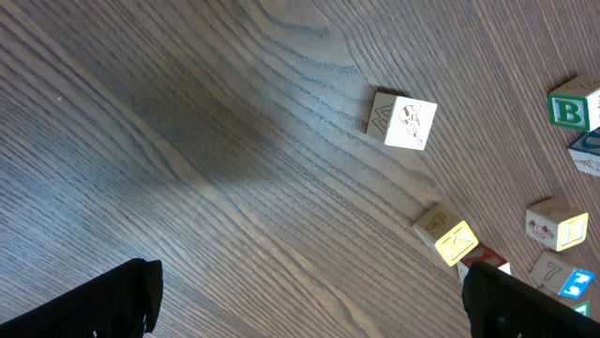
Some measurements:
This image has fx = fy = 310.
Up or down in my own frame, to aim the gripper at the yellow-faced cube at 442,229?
In the gripper's frame, the vertical direction toward the yellow-faced cube at 442,229 is down.
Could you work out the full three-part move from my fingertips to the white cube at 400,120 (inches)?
2.4 inches to the right, 0.7 inches up and 4.4 inches forward in the gripper frame.
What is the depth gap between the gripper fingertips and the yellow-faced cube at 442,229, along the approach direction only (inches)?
Something like 4.5 inches.
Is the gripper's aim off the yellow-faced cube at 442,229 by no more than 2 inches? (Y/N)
N
